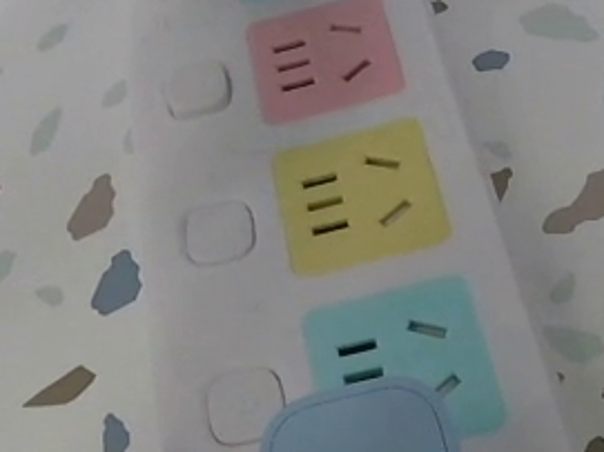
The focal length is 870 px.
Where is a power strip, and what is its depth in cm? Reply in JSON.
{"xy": [324, 250], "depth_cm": 18.3}
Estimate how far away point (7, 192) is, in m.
0.244
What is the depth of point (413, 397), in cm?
12.3
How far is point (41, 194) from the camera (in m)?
0.242
